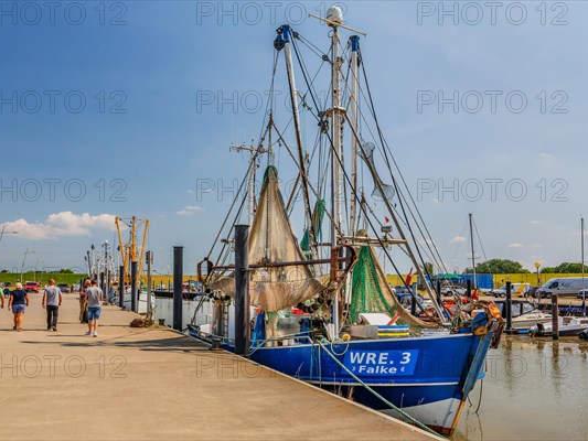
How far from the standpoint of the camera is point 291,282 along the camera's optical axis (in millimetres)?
15309

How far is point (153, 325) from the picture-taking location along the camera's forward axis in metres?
21.5

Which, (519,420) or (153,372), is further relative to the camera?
(519,420)

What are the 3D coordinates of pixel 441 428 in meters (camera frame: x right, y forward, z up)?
(3.61, 13.28, -5.08)

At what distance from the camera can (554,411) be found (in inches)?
687

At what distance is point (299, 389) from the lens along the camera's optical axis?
1002 cm

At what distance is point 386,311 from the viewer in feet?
54.5

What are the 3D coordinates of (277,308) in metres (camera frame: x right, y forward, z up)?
(-0.47, 15.75, -2.52)

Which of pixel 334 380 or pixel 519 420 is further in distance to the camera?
pixel 519 420

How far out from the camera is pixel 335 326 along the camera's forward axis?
562 inches

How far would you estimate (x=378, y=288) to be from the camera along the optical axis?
672 inches

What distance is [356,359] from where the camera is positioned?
43.9 feet

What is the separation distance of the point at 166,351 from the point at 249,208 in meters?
17.0

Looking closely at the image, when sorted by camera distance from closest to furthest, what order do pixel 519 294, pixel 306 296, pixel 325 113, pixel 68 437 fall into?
pixel 68 437 < pixel 306 296 < pixel 325 113 < pixel 519 294

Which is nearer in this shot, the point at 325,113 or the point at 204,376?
the point at 204,376

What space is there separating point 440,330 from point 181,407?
12.3 metres

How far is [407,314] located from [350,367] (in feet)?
10.4

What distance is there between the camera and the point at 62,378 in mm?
10761

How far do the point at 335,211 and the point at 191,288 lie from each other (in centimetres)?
6458

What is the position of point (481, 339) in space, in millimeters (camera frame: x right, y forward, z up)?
(4423, 12815, -2797)

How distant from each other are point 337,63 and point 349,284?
7.15 m

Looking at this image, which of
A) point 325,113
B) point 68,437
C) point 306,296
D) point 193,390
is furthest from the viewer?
point 325,113

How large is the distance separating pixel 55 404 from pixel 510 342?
1251 inches
